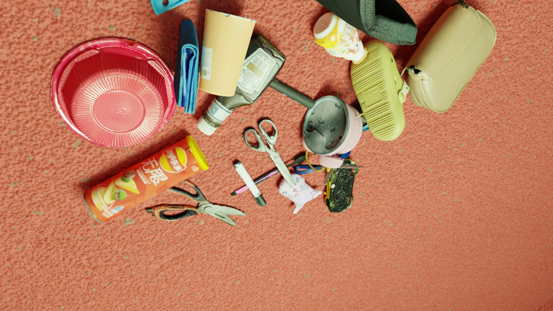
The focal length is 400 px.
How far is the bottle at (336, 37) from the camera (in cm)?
71.0
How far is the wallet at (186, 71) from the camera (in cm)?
59.9
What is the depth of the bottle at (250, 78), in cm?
69.5
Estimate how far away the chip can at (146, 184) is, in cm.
72.3
